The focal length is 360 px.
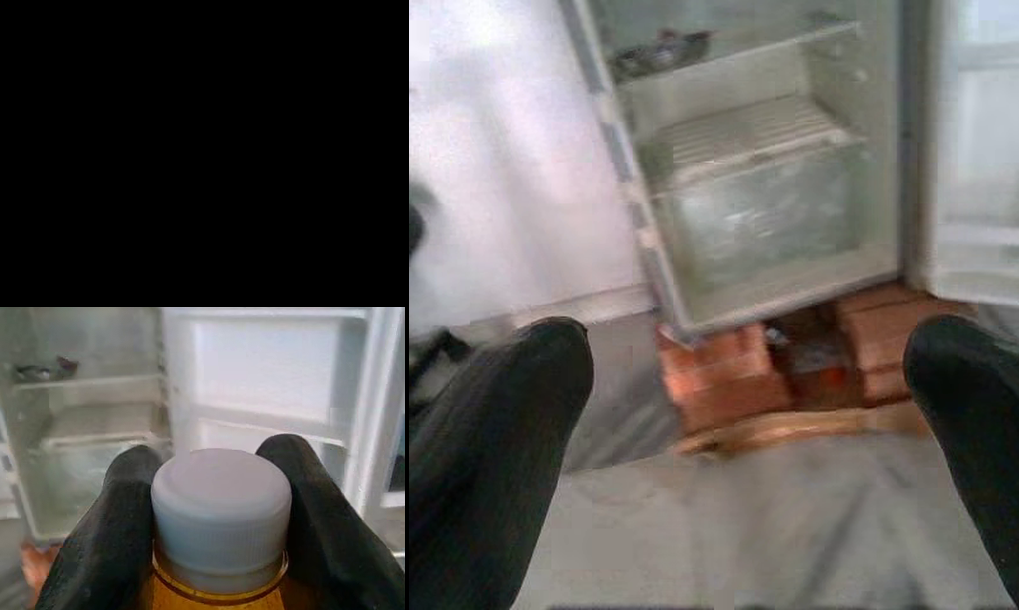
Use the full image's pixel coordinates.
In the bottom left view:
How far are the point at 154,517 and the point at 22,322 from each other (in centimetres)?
104.3

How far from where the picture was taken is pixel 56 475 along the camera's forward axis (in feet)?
3.14

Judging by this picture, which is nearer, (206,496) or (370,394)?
(206,496)

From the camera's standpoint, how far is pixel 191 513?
2.57 inches

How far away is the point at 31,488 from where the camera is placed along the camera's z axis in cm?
91.1

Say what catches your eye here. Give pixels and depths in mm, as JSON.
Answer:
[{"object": "white cap", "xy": [219, 511], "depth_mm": 65}]

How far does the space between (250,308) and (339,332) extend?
5.27 inches

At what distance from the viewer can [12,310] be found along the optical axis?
858 mm

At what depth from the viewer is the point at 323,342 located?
20.99 inches

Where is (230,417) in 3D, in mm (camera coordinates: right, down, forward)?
(48, -75, 639)

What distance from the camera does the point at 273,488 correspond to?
71 mm

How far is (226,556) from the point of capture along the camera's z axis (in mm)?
67

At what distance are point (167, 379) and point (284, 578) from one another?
591 millimetres

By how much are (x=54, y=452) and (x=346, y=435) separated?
706 mm

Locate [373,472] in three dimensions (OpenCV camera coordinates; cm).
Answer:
(26.2, 2.2, 54.8)

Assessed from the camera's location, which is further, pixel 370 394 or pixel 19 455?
pixel 19 455

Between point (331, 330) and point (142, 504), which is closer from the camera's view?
point (142, 504)

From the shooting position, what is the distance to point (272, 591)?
0.07 m
